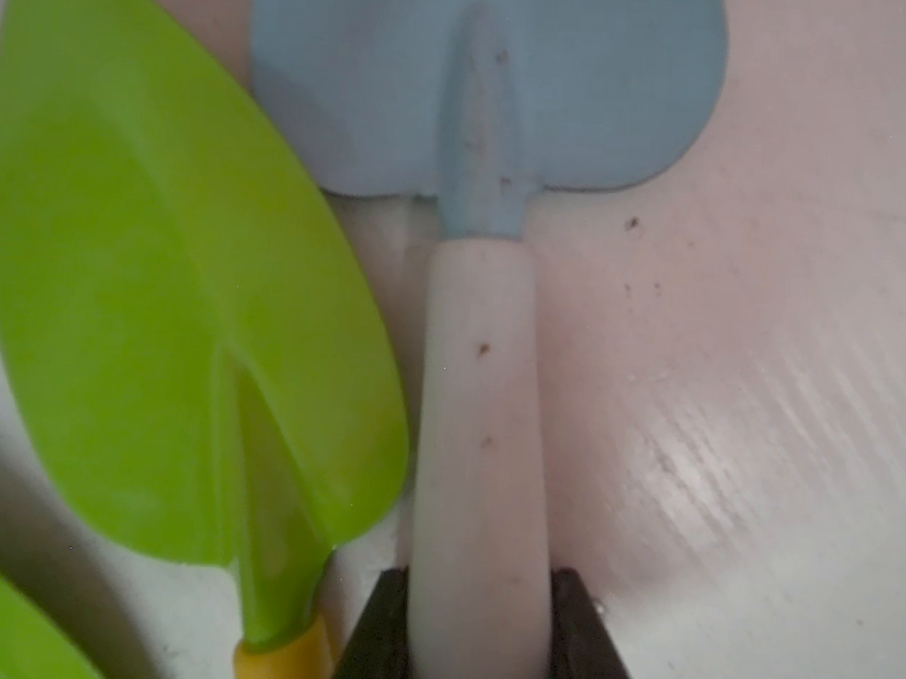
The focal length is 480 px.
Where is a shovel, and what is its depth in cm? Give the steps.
Position in the image: (198, 353)
Endpoints: (31, 437), (336, 222)
Apparent size = √((336 - 31)² + (437 - 222)²) = 373 px
True size ≈ 7.0 cm
Depth = focal length × true size / apparent size = 480 × 7.0 / 373 = 9.0 cm
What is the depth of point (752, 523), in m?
0.095
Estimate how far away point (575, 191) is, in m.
0.085
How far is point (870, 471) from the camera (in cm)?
9.2
